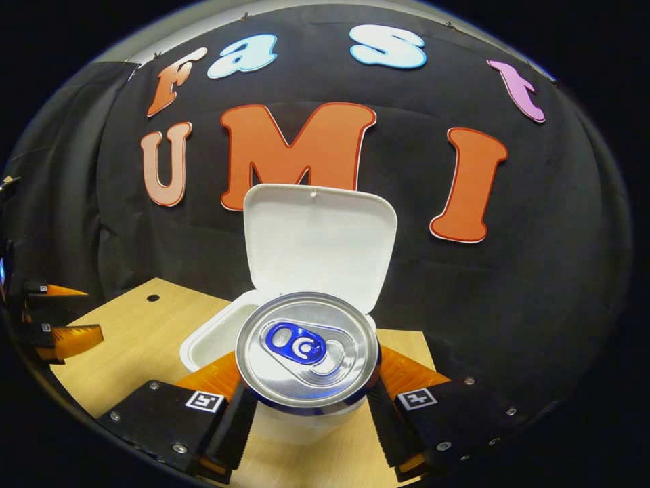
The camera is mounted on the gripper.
Judge whether the blue pop can located at (307, 352) lies more than 50 mm away from the camera. Answer in JSON.
=> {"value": true}
Judge whether the spot at (153, 159) lies more than 1000 mm away from the camera. Answer in JSON.
=> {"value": false}
Judge whether the spot at (341, 365) lies more than 40 mm away from the camera. Answer in JSON.
=> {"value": true}
Judge whether the spot at (374, 376) lies more than 200 mm away from the camera. Answer in JSON.
=> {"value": false}
Judge whether the spot at (436, 358) lies more than 300 mm away from the camera. Answer in JSON.
=> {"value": true}
Judge whether the spot at (390, 224) lies more than 100 mm away from the camera. Answer in JSON.
=> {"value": true}
Guess how far the spot at (233, 360) is from the lens. Answer in mm. Answer in JSON.
=> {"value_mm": 104}
Find the depth of the spot at (176, 343). Answer in mm. Answer in JSON.
=> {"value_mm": 450}
